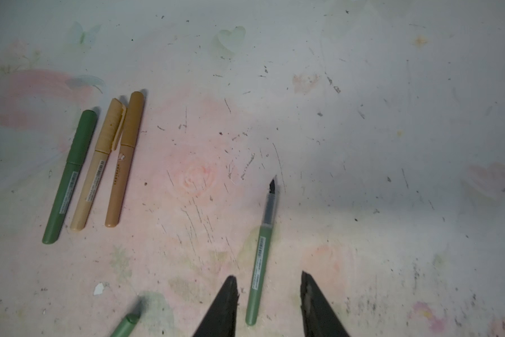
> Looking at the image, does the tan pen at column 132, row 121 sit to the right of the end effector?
nope
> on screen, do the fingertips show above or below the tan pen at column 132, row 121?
below
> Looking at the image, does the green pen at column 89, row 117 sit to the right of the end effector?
nope
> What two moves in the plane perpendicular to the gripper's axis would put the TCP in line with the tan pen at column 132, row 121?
left by 14.3 centimetres; up by 4.4 centimetres
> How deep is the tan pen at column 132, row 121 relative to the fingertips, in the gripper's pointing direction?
15.1 centimetres
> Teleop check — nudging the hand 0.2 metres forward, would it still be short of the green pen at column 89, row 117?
nope
